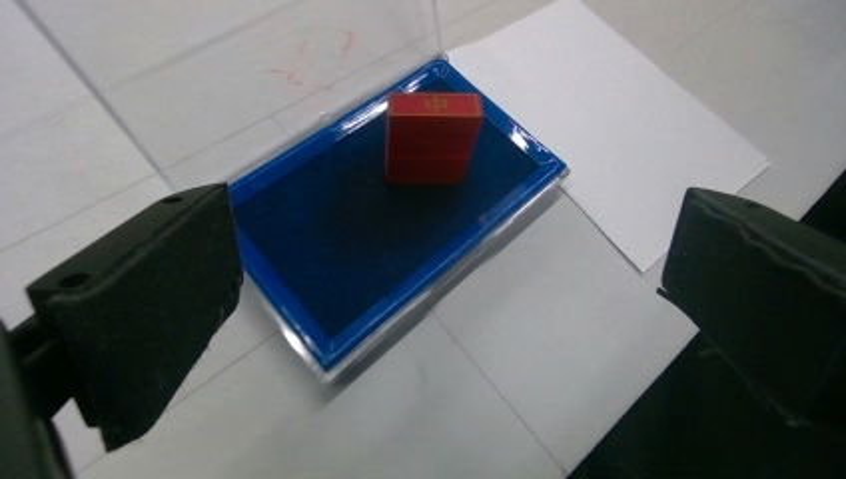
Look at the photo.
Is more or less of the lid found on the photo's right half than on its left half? less
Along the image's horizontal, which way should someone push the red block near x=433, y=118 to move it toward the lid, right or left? left
